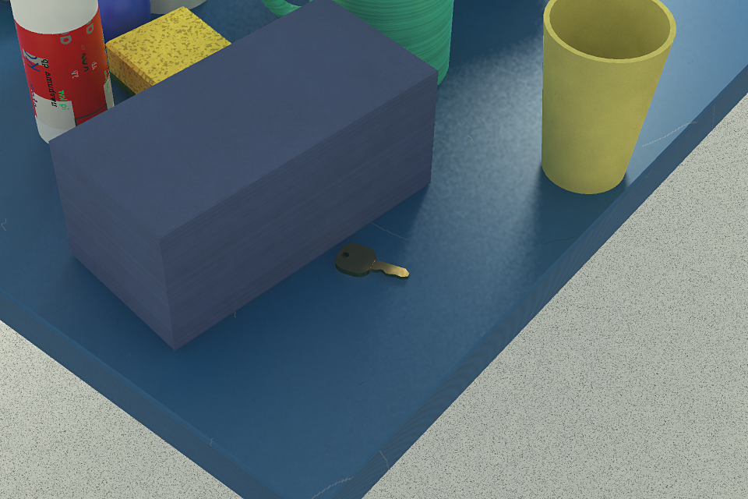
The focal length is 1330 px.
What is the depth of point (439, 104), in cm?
78.9
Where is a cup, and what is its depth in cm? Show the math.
Location: (598, 89)
Opposite edges: (542, 95), (652, 97)
Size in pixels = sqrt((652 - 542)^2 + (97 - 95)^2) = 110 px
Actual size: about 5.7 cm
Depth = focal length * actual size / size in pixels = 1330 * 5.7 / 110 = 68.9 cm
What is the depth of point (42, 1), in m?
0.683
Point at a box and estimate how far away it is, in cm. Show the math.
Location: (245, 166)
Opposite edges: (83, 264), (408, 50)
Size in pixels = sqrt((408 - 83)^2 + (264 - 50)^2) = 389 px
Actual size: about 20.1 cm
Depth = focal length * actual size / size in pixels = 1330 * 20.1 / 389 = 68.7 cm
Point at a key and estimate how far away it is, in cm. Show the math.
Location: (365, 263)
Opposite edges: (337, 255), (408, 275)
Size in pixels = sqrt((408 - 337)^2 + (275 - 255)^2) = 74 px
Actual size: about 3.9 cm
Depth = focal length * actual size / size in pixels = 1330 * 3.9 / 74 = 70.1 cm
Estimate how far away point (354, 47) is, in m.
0.694
